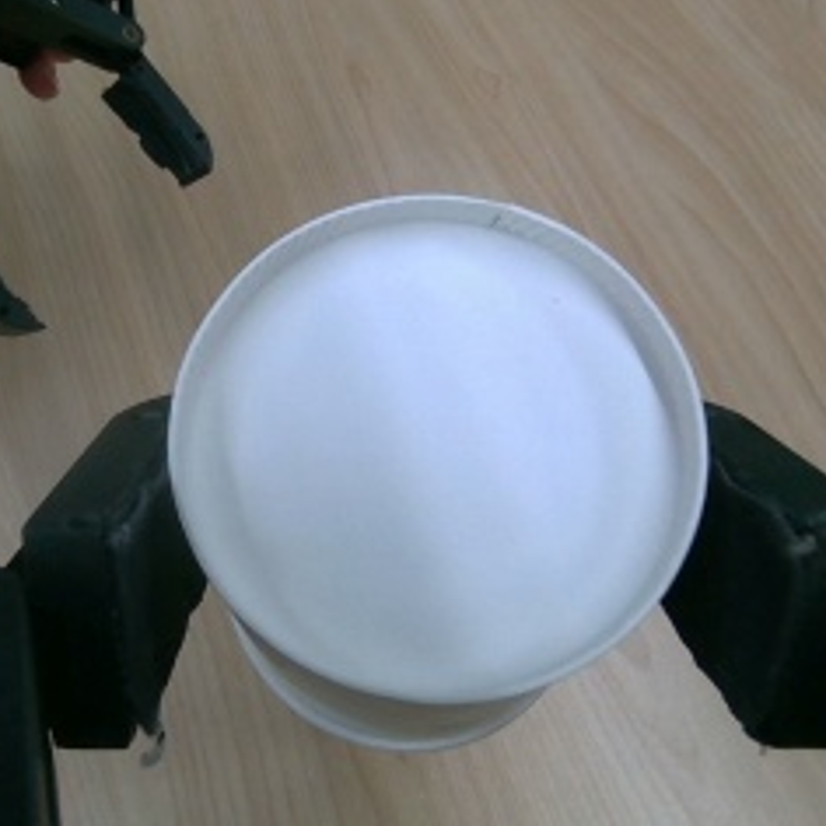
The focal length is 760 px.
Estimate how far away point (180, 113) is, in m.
0.254
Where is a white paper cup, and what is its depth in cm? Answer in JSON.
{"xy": [439, 421], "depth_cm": 7.9}
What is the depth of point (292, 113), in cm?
37.5
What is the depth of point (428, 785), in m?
0.266
